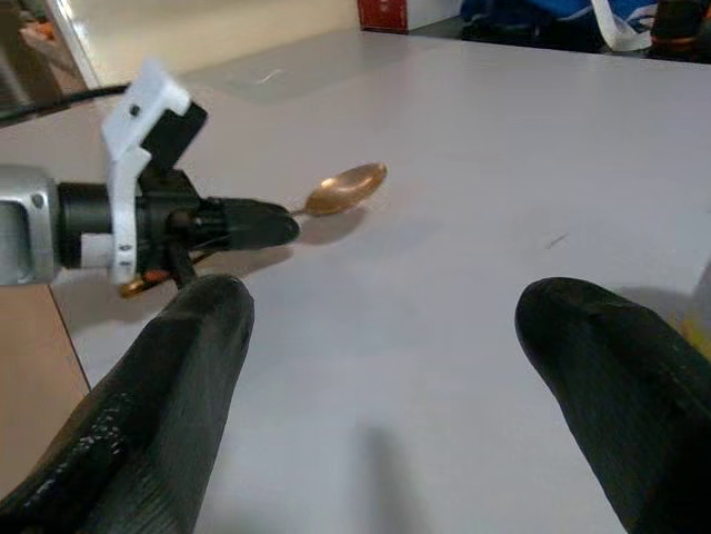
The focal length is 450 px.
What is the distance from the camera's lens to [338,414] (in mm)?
208

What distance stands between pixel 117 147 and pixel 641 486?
24.1 cm

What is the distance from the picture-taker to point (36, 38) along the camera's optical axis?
87.6cm

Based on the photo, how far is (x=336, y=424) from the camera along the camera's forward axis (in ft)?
0.670

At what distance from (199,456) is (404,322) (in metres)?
0.185

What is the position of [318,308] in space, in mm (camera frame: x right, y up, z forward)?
(-22, -27, 268)

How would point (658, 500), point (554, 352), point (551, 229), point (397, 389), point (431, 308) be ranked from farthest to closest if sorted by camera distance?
point (551, 229) > point (431, 308) > point (397, 389) > point (554, 352) > point (658, 500)

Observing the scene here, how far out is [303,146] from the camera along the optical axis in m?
0.468

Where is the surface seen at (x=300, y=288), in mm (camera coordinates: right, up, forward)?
(-34, -16, 284)

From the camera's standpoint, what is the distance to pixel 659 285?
24.6 centimetres

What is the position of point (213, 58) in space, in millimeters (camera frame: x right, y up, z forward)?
(-267, 386, 849)

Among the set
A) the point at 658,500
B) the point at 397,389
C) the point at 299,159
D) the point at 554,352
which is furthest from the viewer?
the point at 299,159

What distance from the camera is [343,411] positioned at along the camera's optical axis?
0.686ft

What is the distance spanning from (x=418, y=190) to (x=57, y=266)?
0.252 m

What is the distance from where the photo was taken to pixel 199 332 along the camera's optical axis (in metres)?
0.072

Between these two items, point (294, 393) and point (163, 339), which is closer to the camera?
point (163, 339)

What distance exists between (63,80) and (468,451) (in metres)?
1.034

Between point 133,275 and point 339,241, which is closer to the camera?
point 133,275

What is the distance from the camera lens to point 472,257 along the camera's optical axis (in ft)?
0.945

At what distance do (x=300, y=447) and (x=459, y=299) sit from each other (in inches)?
4.69

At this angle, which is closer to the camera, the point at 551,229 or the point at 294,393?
the point at 294,393

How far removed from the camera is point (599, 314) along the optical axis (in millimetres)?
76
